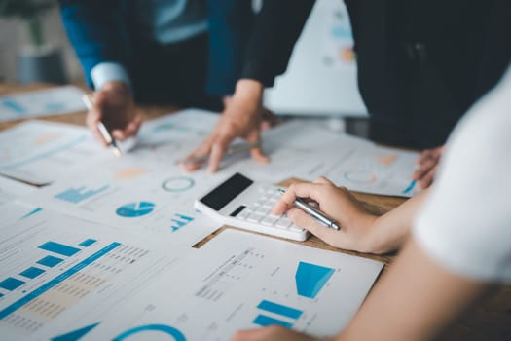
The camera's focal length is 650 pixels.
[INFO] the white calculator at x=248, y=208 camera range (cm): 93.2
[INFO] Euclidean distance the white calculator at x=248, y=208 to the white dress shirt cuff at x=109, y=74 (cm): 56.5
